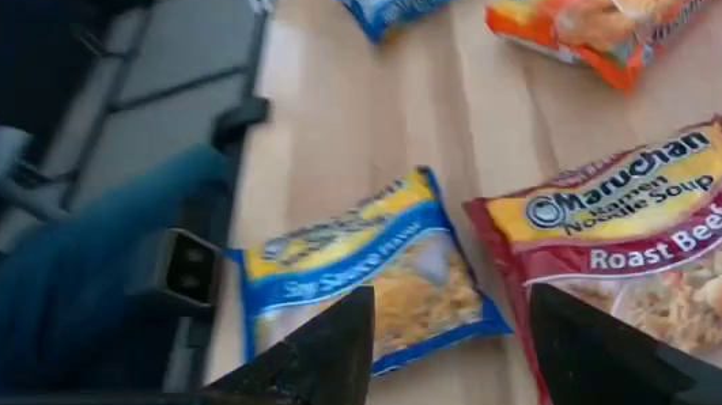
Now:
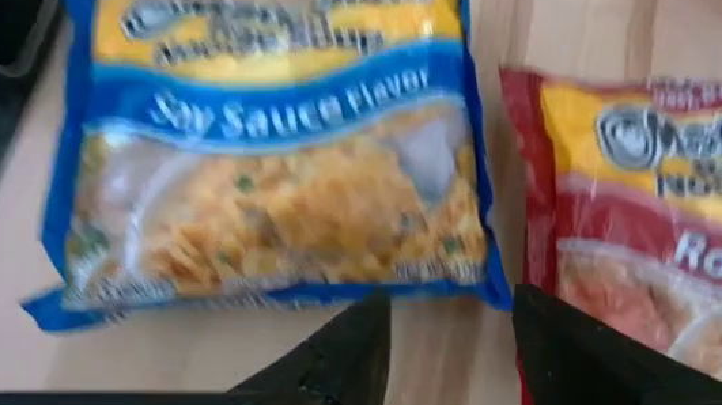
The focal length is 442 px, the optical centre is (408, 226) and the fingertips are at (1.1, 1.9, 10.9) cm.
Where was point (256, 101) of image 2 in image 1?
[335, 268]
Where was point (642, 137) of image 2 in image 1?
[553, 208]
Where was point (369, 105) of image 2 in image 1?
[394, 249]
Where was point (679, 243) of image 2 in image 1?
[591, 258]
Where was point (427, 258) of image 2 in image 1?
[447, 317]
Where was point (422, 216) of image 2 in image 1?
[437, 295]
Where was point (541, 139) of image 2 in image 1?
[496, 232]
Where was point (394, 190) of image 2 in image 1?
[418, 287]
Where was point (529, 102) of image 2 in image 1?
[484, 215]
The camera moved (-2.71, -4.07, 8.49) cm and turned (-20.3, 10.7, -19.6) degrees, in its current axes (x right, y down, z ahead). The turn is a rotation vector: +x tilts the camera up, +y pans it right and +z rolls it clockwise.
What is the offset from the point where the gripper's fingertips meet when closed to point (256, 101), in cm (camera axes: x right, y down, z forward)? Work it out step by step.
Match in image 1: (335, 268)
Lens distortion: small
Without the rotation = (335, 268) rotated by (20.3, -10.7, 19.6) degrees = (260, 64)
Disparity in y = 64 - 101 = -37 px
Pixels from centre = 64 - 226 = -162 px
Depth = (focal length * move down - pixels from centre * move ahead) / disparity = (442 * (-4.07) - (-162) * 8.49) / (-37) = (-1798.94 - (-1375.38)) / (-37) = -423.56 / (-37) = 11.4 cm
Right of the camera = (x - centre x) * depth / focal length = (256 - 408) * 11.4 / 442 = -3.9 cm
Down from the camera = (y - centre y) * depth / focal length = (101 - 226) * 11.4 / 442 = -3.2 cm
Offset = (right, down, depth) - fingertips = (-3.9, -3.2, 11.4) - (1.1, 1.9, 10.9) = (-5.0, -5.1, 0.5) cm
Between the fingers? no
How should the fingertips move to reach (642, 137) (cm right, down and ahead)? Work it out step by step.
Match in image 1: (553, 208)
Lens distortion: small
Without the rotation = (553, 208) rotated by (20.3, -10.7, 19.6) degrees = (497, 88)
Disparity in x = 497 - 642 = -145 px
Pixels from centre = 497 - 408 = 89 px
Depth = (focal length * move right - pixels from centre * move ahead) / disparity = (442 * (-2.71) - 89 * 8.49) / (-145) = (-1197.82 - 755.61) / (-145) = -1953.43 / (-145) = 13.5 cm
Right of the camera = (x - centre x) * depth / focal length = (642 - 408) * 13.5 / 442 = 7.1 cm
Down from the camera = (y - centre y) * depth / focal length = (137 - 226) * 13.5 / 442 = -2.7 cm
Offset = (right, down, depth) - fingertips = (7.1, -2.7, 13.5) - (1.1, 1.9, 10.9) = (6.0, -4.6, 2.6) cm
Between the fingers? no
